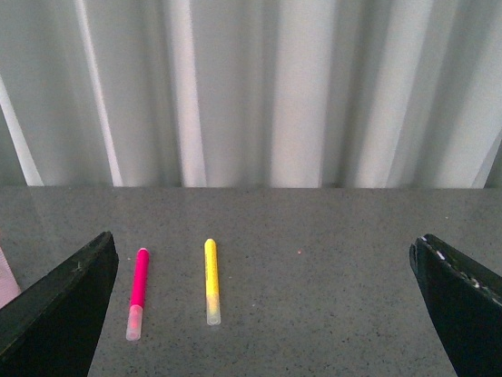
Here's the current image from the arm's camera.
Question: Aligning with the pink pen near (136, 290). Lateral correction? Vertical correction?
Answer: Left 12.1 centimeters, down 28.1 centimeters

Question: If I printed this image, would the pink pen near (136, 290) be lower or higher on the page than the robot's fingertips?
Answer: Lower

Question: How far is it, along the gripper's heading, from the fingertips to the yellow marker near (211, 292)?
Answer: Approx. 22.3 centimeters

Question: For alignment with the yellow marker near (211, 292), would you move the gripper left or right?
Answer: Left

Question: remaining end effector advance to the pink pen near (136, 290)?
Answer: Approx. 22.4 centimeters

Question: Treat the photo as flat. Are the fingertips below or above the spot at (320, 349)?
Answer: Above

